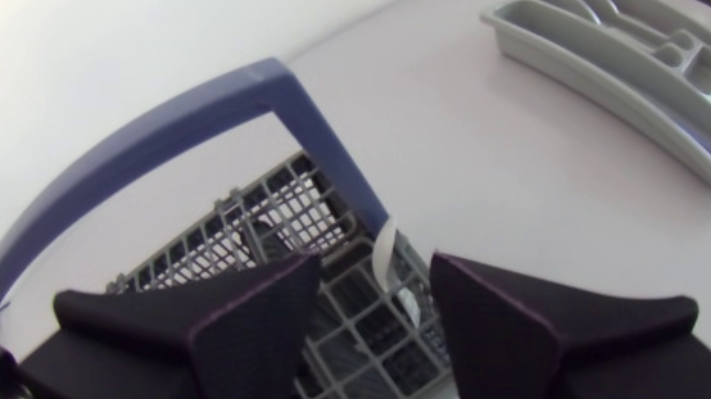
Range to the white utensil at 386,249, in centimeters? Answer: Roughly 12.5 cm from the viewpoint.
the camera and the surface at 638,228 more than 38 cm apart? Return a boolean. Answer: False
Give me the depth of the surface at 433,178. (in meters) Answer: Close to 0.309 m.
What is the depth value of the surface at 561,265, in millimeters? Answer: Approximately 223 mm.
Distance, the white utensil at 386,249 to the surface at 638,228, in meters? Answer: Roughly 0.233 m.
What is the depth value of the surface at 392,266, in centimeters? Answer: That's 13.8 cm.
